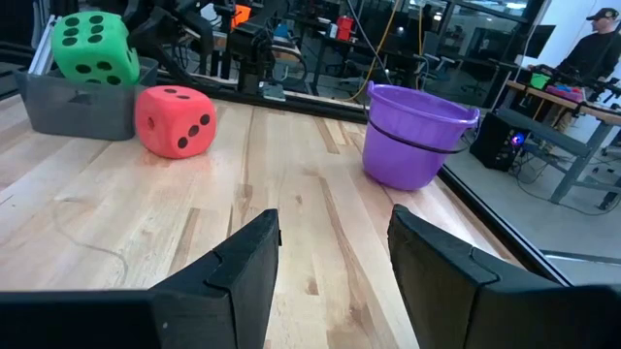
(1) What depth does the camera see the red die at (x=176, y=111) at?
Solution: 40.2 centimetres
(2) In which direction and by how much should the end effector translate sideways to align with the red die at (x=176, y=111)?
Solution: 17.9 centimetres to the left
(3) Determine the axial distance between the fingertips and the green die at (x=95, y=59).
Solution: 31.9 centimetres
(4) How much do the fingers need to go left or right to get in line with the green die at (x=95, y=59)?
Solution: 27.6 centimetres to the left
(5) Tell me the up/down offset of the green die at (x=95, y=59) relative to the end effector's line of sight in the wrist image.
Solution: 5.0 centimetres up
